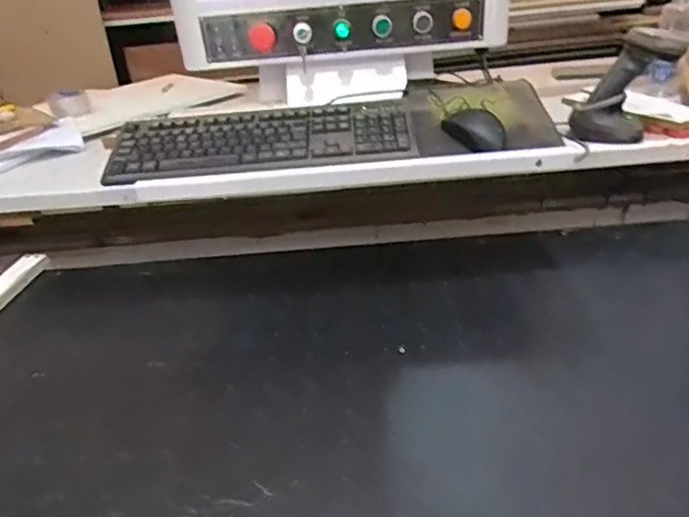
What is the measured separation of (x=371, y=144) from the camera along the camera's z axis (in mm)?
768

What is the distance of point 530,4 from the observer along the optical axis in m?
1.90

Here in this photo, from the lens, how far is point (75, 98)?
119.0 cm

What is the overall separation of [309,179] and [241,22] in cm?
28.8

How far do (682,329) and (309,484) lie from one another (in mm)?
491

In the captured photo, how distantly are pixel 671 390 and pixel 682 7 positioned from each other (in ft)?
2.52

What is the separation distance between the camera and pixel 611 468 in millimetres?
546

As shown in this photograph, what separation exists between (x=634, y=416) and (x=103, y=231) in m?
1.13

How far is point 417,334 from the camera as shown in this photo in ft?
2.37

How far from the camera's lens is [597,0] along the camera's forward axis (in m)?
1.98

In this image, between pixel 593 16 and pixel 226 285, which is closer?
pixel 226 285

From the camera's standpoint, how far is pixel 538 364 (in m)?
0.65

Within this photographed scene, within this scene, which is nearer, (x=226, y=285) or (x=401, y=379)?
(x=401, y=379)

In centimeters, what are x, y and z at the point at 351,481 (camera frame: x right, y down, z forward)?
(0.7, 22.1, 53.2)

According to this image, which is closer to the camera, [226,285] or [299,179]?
[299,179]

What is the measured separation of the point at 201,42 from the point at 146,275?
39.3 cm

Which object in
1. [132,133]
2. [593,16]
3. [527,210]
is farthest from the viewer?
[593,16]

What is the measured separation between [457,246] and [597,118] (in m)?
0.31

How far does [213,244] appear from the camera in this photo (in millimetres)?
1194

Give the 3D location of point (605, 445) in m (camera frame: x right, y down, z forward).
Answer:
(0.277, 0.198, 0.566)

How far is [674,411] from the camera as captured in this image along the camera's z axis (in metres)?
0.58

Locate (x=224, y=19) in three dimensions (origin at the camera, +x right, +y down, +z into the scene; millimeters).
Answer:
(-187, -371, 861)

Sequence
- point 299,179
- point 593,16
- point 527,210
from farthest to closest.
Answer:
point 593,16
point 527,210
point 299,179
